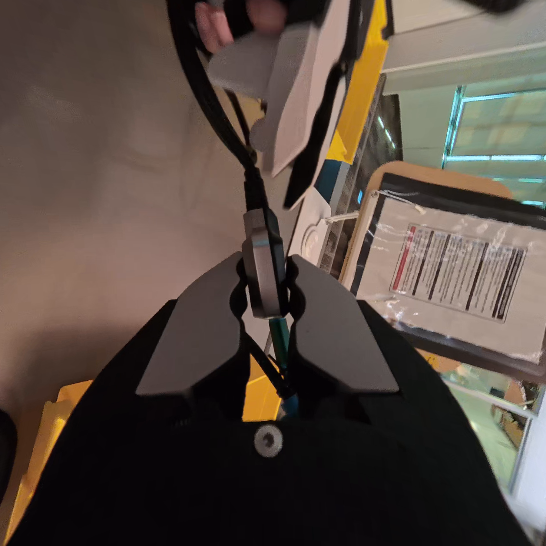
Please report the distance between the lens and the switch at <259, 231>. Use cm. 10.7 centimeters.
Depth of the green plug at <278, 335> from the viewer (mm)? 127 millimeters.
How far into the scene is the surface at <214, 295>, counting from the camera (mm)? 97 millimeters.
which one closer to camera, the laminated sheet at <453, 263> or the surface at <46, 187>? The surface at <46, 187>.
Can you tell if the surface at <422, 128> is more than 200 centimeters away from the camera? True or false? True.
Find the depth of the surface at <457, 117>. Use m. 3.670 meters.
